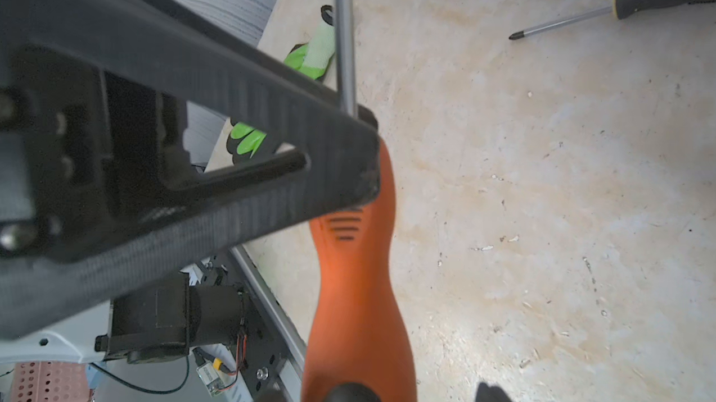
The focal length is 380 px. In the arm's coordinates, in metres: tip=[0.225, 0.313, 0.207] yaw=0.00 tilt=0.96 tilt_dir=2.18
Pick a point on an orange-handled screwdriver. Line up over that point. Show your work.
Orange-handled screwdriver: at (355, 286)
Spot straight below the gripper: (384, 392)
Gap right in the picture: about -0.002 m
Gap up in the picture: about 0.024 m
Picture right, in the arm's axes = (cos(yaw), sin(yaw)) = (cos(0.00), sin(0.00)) = (1.000, 0.000)
Picture up, in the arm's axes = (-sin(yaw), cos(yaw)) = (0.000, 1.000)
Move = gap right * picture right + gap up * picture up = -0.002 * (1.000, 0.000) + 0.024 * (0.000, 1.000) = (-0.002, 0.024) m
New position = tip + move = (0.225, 0.313) + (-0.002, 0.024) = (0.223, 0.337) m
Distance to move = sqrt((-0.002)^2 + 0.024^2) = 0.024 m
Lined up before moving (within 0.02 m)? 0.024 >= 0.02, so no
